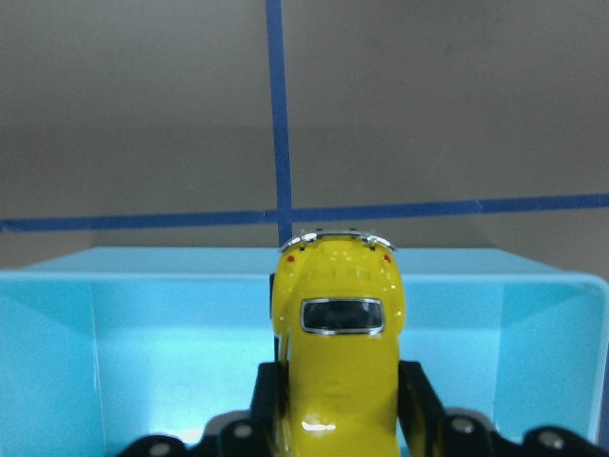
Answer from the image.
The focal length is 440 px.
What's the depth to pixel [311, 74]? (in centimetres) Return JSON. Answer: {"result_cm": 29.7}
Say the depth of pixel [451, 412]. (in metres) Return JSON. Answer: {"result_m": 0.124}
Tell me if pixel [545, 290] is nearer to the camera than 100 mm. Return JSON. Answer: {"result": false}
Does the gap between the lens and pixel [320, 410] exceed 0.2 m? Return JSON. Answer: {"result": false}
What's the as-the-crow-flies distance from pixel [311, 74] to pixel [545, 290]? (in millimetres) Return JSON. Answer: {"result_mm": 205}
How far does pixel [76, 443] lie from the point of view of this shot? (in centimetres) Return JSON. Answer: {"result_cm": 30.7}
